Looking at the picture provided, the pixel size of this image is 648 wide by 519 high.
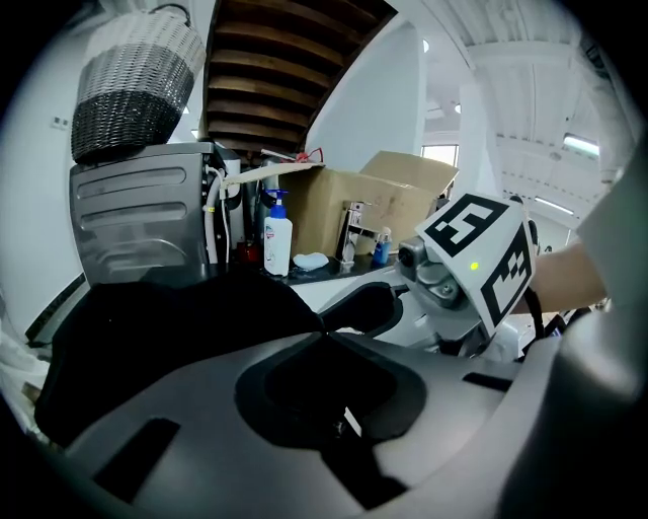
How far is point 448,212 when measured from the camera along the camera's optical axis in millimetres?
106

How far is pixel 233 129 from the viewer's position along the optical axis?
1306 millimetres

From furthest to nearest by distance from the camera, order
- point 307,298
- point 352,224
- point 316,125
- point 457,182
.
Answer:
point 316,125 → point 457,182 → point 352,224 → point 307,298

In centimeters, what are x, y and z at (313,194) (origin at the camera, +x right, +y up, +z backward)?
(-3.9, 18.8, -42.2)

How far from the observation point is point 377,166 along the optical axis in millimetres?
885

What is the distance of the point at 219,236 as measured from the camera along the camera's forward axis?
0.443m

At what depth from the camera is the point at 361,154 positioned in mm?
1120

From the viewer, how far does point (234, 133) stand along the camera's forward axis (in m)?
1.354

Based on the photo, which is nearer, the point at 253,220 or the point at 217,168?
the point at 217,168

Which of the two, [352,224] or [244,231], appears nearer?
[352,224]

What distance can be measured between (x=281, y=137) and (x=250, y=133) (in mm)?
395

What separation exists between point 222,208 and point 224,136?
1.939 meters

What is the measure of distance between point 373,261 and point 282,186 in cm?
49.0

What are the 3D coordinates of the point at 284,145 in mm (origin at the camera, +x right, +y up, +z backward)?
(-599, 1587, -1812)

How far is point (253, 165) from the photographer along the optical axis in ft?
5.847

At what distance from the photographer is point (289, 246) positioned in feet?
0.993

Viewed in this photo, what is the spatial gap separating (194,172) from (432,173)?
978 mm

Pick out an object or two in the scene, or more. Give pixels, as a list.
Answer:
- bag (152, 335)
